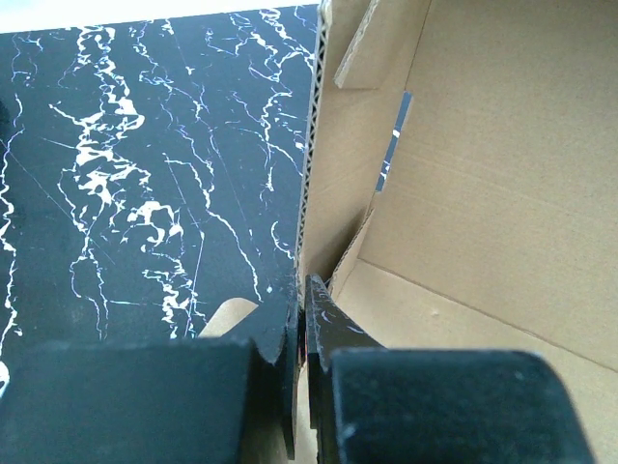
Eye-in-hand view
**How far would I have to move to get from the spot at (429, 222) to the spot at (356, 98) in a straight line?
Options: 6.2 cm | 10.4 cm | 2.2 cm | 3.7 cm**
10.4 cm

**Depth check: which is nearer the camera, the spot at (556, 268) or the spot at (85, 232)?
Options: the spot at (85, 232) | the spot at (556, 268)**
the spot at (556, 268)

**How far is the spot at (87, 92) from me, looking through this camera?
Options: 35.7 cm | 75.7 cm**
35.7 cm

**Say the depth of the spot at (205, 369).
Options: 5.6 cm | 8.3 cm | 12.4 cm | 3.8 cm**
3.8 cm

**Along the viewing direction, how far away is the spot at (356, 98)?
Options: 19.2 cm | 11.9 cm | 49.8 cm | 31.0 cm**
11.9 cm

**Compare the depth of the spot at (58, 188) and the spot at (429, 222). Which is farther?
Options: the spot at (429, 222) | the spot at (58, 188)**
the spot at (58, 188)

